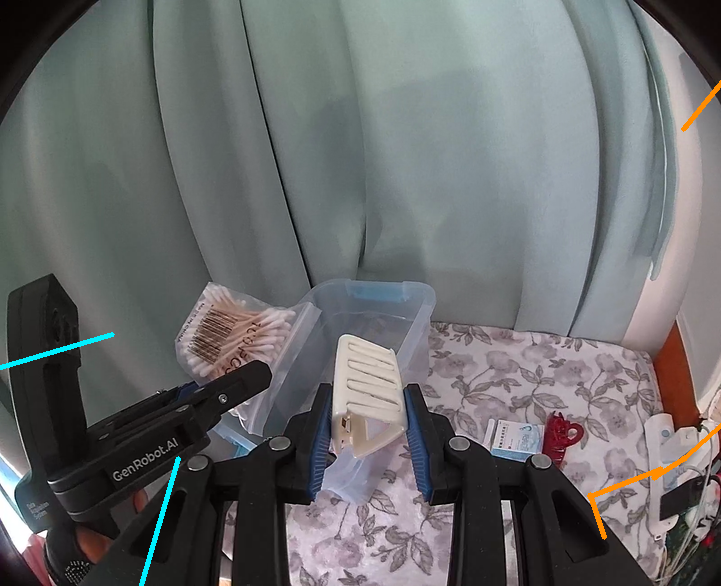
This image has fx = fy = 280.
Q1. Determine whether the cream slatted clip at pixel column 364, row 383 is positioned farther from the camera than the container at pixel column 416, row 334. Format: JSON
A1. {"answer": false}

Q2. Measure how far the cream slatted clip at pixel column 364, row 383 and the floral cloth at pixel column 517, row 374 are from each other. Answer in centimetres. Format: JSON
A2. {"answer_cm": 39.6}

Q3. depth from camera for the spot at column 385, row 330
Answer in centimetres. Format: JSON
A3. {"answer_cm": 47.7}

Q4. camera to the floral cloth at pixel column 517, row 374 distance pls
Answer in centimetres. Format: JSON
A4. {"answer_cm": 40.9}

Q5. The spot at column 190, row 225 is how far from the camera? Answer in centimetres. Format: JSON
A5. {"answer_cm": 33.6}

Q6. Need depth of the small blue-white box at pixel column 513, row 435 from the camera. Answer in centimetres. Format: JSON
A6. {"answer_cm": 30.8}

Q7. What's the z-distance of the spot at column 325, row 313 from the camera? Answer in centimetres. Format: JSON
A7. {"answer_cm": 48.2}

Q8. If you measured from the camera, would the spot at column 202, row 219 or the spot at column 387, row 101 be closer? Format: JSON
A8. {"answer": "spot at column 387, row 101"}

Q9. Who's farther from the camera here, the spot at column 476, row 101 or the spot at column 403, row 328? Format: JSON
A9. {"answer": "spot at column 403, row 328"}

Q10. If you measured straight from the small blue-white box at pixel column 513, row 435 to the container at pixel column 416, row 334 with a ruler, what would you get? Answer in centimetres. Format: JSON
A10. {"answer_cm": 19.6}

